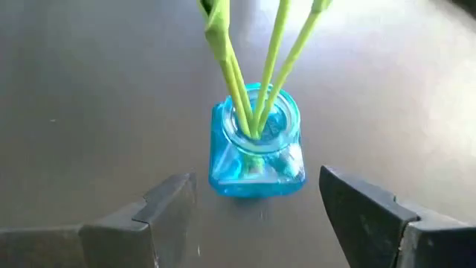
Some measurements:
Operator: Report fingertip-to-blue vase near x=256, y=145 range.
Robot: 3.3 centimeters
